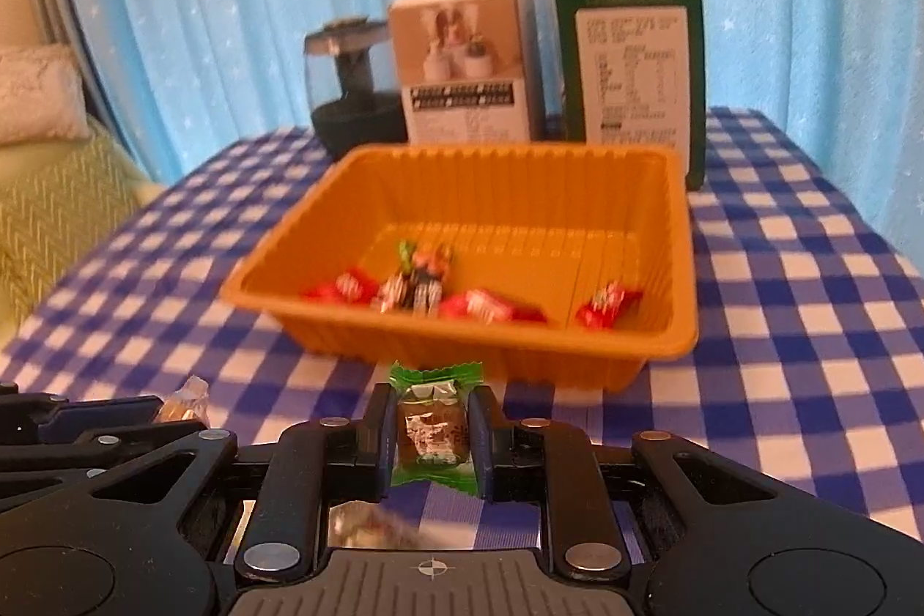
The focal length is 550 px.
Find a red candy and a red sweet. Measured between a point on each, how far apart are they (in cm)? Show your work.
Red candy: at (475, 304), depth ≈ 31.6 cm
Red sweet: at (353, 287), depth ≈ 36.9 cm
Difference in the image plane ≈ 7.8 cm
Depth difference = 36.9 - 31.6 = 5.3 cm
Distance = √(difference in the image plane² + depth difference²) = √(7.8² + 5.3²) = 9.4 cm
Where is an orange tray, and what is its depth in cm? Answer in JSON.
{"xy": [541, 225], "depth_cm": 43.5}
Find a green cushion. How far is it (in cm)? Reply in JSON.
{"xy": [44, 221], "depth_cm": 105.1}
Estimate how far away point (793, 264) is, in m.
0.34
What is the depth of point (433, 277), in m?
0.37
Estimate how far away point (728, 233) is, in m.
0.40
